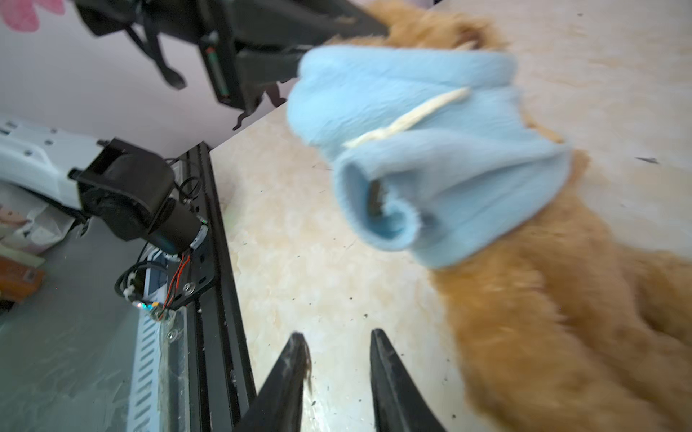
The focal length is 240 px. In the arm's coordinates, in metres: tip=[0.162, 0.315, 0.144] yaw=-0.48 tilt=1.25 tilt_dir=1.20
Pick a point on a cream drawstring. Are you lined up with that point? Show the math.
Cream drawstring: pixel (436, 102)
Going straight down, the gripper lands at: (389, 395)
Gap right in the picture ≈ 0.058 m
Gap up in the picture ≈ 0.064 m
Picture right, in the arm's axes = (cos(yaw), sin(yaw)) = (cos(-0.48), sin(-0.48)) = (0.887, -0.462)
Picture up, in the arm's axes = (-sin(yaw), cos(yaw)) = (0.462, 0.887)
Move = gap right × picture right + gap up × picture up = 0.058 × (0.887, -0.462) + 0.064 × (0.462, 0.887) = (0.081, 0.030) m
New position = tip + move = (0.162, 0.315) + (0.081, 0.030) = (0.243, 0.345) m
Length of the move = √(0.081² + 0.030²) = 0.086 m
Lined up (within 0.02 m)? 0.086 ≥ 0.02, so no
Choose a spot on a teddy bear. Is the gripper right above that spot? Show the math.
Teddy bear: pixel (467, 149)
Going straight down, the gripper lands at: (389, 395)
Gap right in the picture ≈ 0.064 m
Gap up in the picture ≈ 0.048 m
Picture right, in the arm's axes = (cos(yaw), sin(yaw)) = (cos(-0.48), sin(-0.48)) = (0.887, -0.462)
Picture up, in the arm's axes = (-sin(yaw), cos(yaw)) = (0.462, 0.887)
Move = gap right × picture right + gap up × picture up = 0.064 × (0.887, -0.462) + 0.048 × (0.462, 0.887) = (0.079, 0.013) m
New position = tip + move = (0.162, 0.315) + (0.079, 0.013) = (0.241, 0.328) m
Length of the move = √(0.079² + 0.013²) = 0.080 m
Lined up (within 0.02 m)? 0.080 ≥ 0.02, so no
